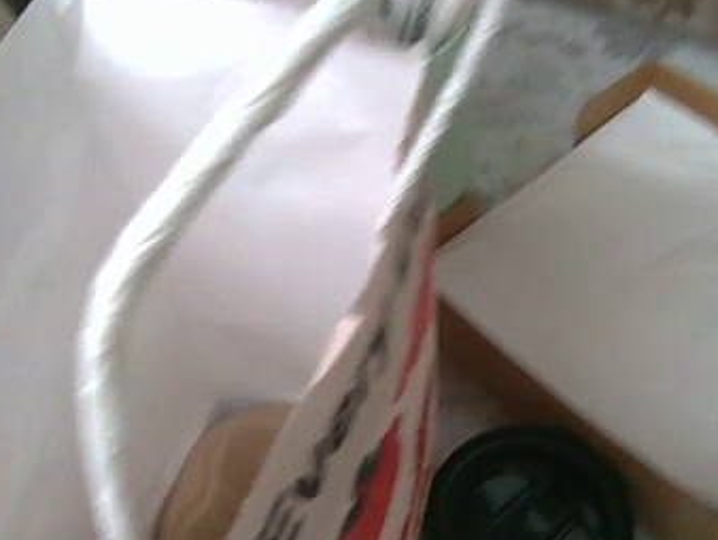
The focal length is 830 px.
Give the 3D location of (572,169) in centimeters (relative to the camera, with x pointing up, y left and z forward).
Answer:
(5.6, -12.0, 48.3)

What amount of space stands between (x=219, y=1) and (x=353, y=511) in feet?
0.436

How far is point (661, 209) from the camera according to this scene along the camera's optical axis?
17.95 inches

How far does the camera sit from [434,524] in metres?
0.369

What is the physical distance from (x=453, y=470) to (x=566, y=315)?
0.096 metres

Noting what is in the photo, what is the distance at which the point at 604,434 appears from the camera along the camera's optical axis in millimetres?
361

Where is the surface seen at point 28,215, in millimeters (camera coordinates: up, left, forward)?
(15, 94, 233)

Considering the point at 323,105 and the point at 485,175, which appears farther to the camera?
the point at 485,175

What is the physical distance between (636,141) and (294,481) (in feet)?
1.305

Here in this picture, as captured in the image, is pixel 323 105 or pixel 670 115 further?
pixel 670 115

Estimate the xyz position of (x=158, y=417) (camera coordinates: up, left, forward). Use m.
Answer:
(-0.062, 0.084, 0.339)

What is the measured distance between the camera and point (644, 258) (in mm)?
435

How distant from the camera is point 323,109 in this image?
22.5 centimetres

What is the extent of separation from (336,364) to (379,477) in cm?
6.5

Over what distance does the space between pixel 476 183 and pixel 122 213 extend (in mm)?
308

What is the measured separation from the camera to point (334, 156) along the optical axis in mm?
236

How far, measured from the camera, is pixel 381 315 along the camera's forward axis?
16.6cm

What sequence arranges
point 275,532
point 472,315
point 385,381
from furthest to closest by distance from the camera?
point 472,315 > point 385,381 > point 275,532

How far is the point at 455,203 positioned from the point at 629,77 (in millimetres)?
138

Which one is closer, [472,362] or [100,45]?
[100,45]

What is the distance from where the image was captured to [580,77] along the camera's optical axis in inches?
23.14

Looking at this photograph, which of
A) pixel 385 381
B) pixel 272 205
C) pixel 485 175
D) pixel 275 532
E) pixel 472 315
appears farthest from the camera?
pixel 485 175

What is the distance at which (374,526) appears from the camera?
0.217m
